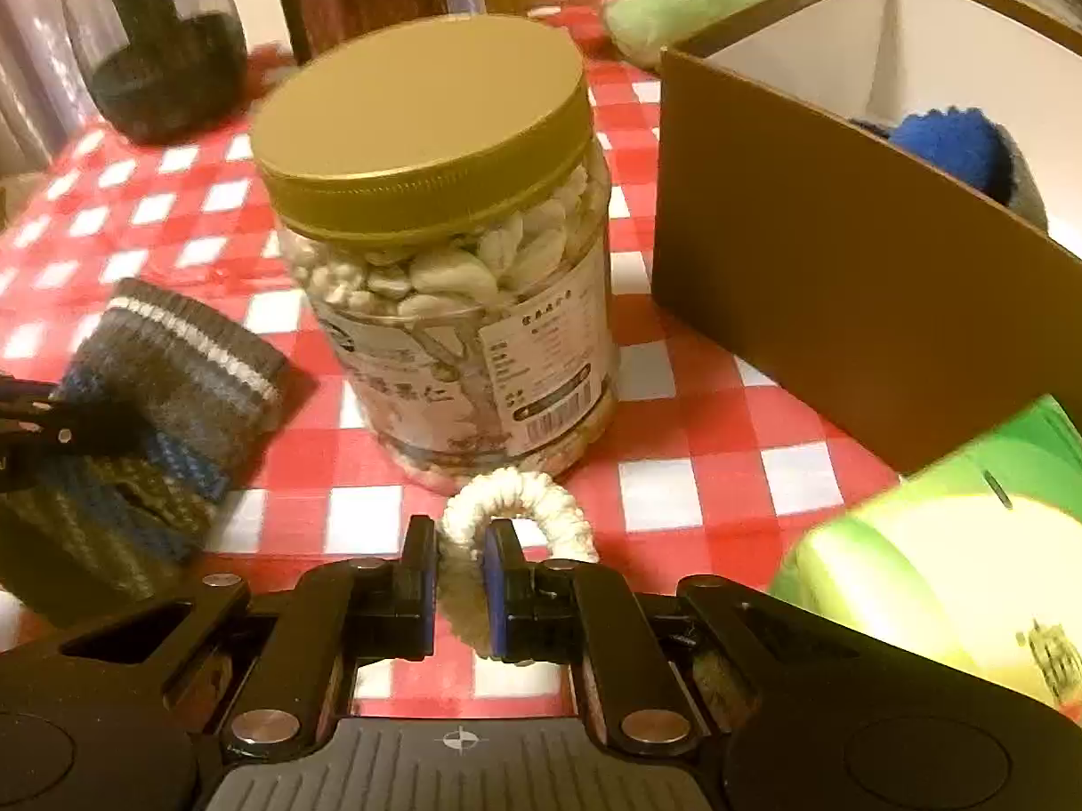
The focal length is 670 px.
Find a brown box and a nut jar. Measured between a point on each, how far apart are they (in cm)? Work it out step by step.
Brown box: at (898, 300), depth ≈ 17.0 cm
Nut jar: at (433, 167), depth ≈ 13.9 cm
Offset in the image plane ≈ 14.0 cm
Depth offset = 17.0 - 13.9 = 3.1 cm
Total distance = sqrt(offset in the image plane^2 + depth offset^2) = sqrt(14.0^2 + 3.1^2) = 14.3 cm
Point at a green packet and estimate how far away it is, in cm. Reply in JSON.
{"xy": [1006, 565], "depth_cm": 10.7}
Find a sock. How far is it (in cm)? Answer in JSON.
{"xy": [102, 536], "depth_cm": 21.4}
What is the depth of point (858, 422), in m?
0.22
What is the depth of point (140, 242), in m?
0.37
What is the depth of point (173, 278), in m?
0.34
